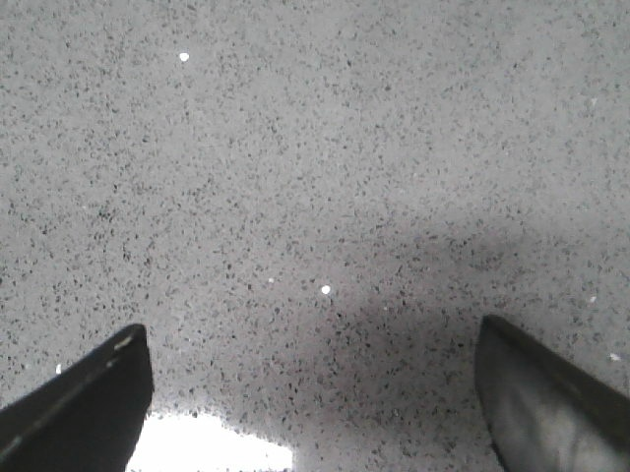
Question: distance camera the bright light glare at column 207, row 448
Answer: 0.229 m

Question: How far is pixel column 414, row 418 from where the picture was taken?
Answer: 0.232 m

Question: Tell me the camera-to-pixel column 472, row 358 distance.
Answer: 0.239 m

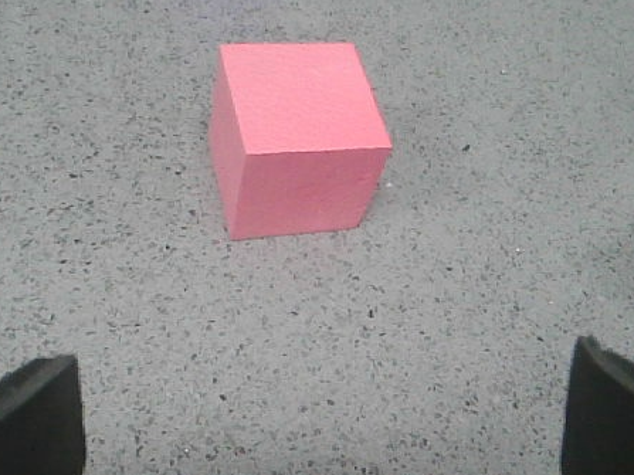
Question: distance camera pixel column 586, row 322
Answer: 0.314 m

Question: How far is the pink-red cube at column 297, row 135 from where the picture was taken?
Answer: 0.267 m

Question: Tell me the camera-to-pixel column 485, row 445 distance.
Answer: 0.272 m

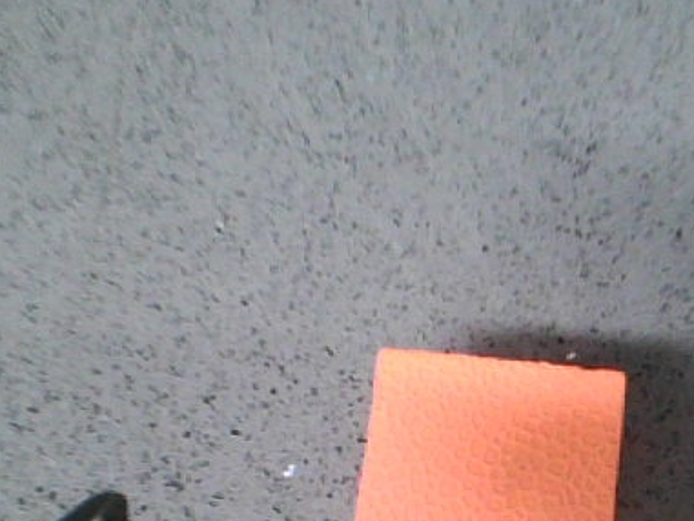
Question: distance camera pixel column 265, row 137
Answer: 0.315 m

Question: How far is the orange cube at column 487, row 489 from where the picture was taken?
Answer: 0.203 m

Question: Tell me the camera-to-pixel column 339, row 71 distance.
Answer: 0.315 m

